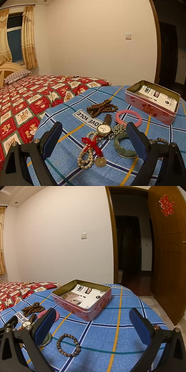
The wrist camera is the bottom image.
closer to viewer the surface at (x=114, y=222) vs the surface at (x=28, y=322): the surface at (x=28, y=322)
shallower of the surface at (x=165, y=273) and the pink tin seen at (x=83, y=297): the pink tin seen at (x=83, y=297)
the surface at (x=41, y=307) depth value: 28.7 cm
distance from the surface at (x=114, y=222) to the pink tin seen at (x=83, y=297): 124.9 cm
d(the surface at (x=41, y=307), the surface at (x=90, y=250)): 116.4 cm
